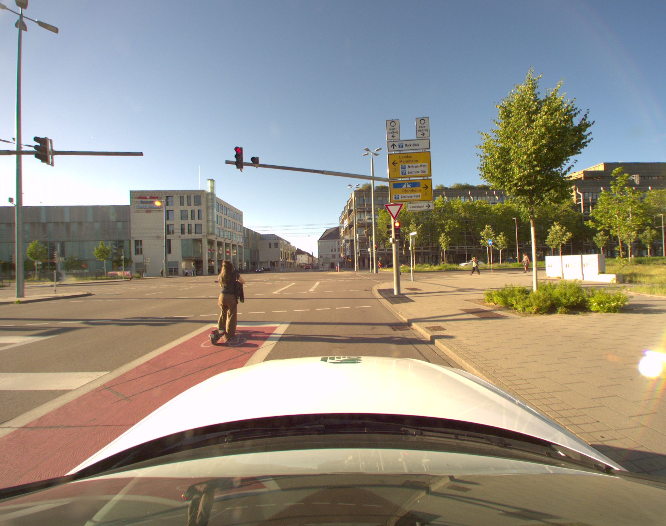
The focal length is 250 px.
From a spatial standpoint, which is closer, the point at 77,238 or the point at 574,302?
the point at 574,302

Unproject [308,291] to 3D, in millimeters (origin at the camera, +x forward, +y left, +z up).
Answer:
(13325, 1536, -1576)

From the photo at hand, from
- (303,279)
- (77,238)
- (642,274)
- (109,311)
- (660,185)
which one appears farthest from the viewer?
(660,185)

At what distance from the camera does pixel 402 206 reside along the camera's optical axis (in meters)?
11.2

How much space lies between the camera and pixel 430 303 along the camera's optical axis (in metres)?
8.48

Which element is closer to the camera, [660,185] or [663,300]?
[663,300]

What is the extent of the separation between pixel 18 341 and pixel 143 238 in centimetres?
6894

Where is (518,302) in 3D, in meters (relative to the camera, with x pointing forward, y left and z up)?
(6.64, -4.83, -1.08)

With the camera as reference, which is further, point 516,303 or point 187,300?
point 187,300

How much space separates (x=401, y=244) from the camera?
7356cm

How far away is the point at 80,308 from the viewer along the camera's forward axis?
9038 millimetres

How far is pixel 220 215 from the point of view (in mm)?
70555

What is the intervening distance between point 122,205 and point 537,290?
7955 centimetres

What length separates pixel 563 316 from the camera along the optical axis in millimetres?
5649

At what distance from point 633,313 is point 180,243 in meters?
71.9

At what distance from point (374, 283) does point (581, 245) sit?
3310 inches

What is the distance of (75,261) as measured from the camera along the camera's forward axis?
5567cm

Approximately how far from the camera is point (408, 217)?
59.8m

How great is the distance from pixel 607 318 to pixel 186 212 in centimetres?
7168

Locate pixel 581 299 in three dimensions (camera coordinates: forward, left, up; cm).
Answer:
(653, -640, -99)

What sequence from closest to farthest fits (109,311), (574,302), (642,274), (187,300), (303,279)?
(574,302), (109,311), (187,300), (642,274), (303,279)

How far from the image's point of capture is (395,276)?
24.5m

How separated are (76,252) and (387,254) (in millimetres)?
76078
